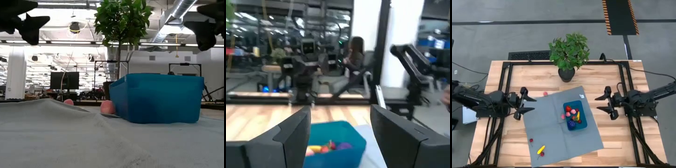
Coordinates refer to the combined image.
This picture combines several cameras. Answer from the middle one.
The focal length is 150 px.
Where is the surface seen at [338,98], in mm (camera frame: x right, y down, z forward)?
(2, 77, 823)

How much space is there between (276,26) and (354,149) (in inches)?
158.70

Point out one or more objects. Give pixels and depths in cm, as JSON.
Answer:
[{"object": "tupperware", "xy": [334, 140], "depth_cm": 43.4}]

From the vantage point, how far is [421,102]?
2.821 feet

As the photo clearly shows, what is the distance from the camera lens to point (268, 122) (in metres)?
0.528

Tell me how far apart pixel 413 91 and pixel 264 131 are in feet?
2.486

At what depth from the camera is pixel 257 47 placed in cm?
355.8

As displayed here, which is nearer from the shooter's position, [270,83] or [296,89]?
[296,89]

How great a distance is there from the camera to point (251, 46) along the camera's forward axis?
364.8 cm

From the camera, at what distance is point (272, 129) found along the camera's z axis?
67 mm

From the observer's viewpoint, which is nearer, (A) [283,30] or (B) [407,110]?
(B) [407,110]

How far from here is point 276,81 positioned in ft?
7.580

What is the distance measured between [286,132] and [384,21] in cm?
76.4

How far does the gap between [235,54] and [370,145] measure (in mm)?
4109

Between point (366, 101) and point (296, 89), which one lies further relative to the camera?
point (366, 101)

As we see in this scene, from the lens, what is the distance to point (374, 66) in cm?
75.6

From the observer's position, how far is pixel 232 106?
62.6 centimetres

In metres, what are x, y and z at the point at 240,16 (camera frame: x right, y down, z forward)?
(-2.408, -1.671, 3.539)
